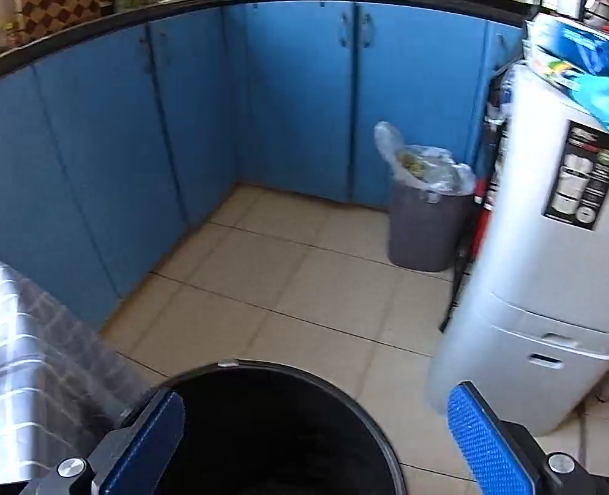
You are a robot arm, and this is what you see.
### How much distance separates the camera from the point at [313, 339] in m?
0.936

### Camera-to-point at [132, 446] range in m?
0.074

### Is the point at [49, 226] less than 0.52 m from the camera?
no

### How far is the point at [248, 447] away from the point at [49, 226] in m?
0.693

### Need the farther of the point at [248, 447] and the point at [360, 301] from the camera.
point at [360, 301]

